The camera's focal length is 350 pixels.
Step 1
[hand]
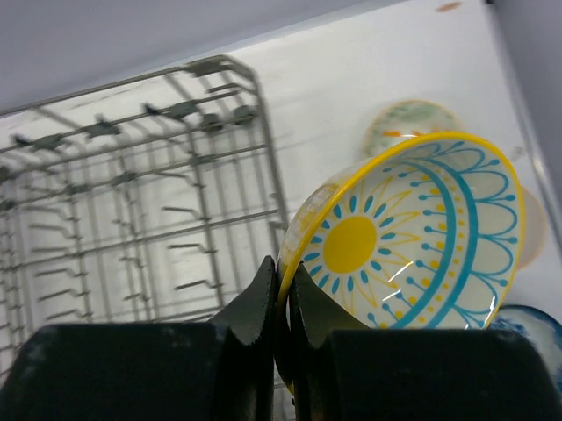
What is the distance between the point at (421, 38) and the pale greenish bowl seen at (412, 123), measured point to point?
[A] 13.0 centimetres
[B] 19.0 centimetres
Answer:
A
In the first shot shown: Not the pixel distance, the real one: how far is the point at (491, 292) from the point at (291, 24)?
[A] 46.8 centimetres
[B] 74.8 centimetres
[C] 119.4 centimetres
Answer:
A
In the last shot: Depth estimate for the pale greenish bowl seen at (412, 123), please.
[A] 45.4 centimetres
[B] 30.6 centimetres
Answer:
A
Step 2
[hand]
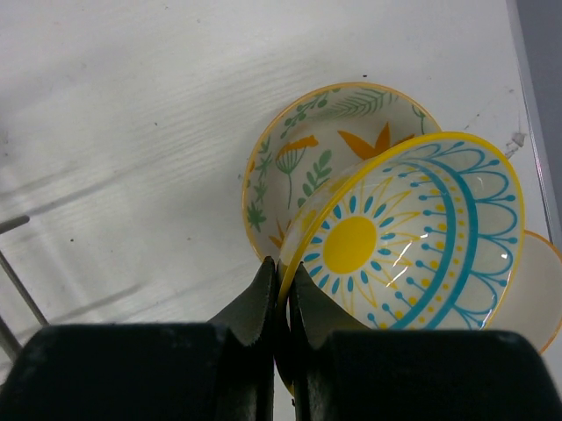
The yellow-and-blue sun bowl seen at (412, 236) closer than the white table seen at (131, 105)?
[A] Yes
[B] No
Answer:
A
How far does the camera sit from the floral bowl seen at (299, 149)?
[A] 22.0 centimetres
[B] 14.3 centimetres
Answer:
A
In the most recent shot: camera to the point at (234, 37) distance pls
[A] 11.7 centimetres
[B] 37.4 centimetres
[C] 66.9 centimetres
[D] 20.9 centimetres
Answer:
D
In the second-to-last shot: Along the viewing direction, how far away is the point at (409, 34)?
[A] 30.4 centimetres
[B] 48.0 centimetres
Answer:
B
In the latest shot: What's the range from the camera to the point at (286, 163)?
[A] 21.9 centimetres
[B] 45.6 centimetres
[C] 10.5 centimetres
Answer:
A
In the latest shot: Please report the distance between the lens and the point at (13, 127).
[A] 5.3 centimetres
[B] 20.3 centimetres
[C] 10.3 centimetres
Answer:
B
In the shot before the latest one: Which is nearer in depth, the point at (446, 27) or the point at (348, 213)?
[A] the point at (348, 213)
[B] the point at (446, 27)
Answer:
A
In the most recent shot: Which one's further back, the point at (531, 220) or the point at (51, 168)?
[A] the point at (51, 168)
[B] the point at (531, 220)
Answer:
B
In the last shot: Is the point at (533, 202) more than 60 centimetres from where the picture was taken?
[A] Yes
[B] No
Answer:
B
